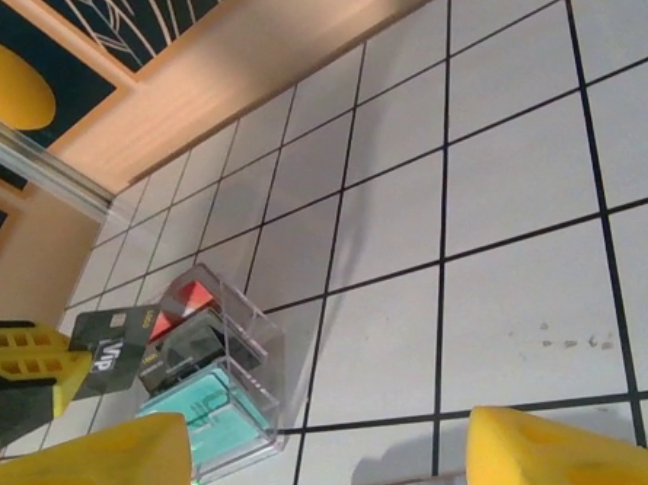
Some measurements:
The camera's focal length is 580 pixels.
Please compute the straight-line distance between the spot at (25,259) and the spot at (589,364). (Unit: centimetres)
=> 81.5
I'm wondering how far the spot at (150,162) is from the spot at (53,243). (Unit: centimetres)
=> 20.4
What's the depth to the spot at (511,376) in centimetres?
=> 29.7
